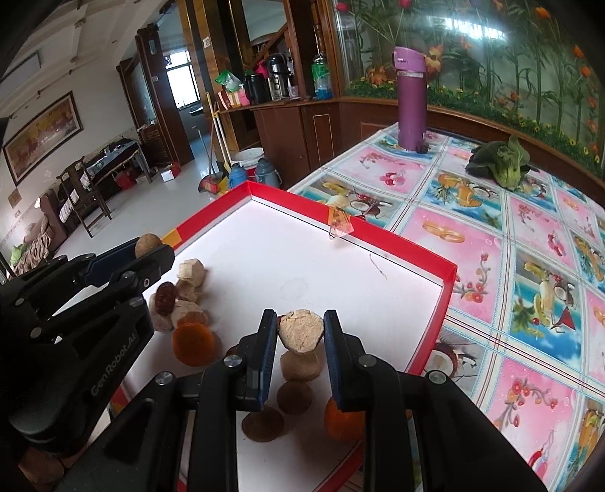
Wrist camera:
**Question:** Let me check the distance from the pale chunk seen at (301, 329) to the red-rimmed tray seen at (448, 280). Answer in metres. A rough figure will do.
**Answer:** 0.14 meters

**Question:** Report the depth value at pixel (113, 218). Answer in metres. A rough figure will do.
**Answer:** 2.24 meters

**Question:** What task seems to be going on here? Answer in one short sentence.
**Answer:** The gripper seems to be picking up or moving a small pale lump over the tray.

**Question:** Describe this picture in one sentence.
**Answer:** A black gripper holds a pale, rough lump above a white tray with a red rim, which contains orange and brown round items, on a table with a colorful patterned cloth in a home.

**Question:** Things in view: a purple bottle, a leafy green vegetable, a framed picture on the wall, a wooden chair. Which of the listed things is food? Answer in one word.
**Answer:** Vegetable

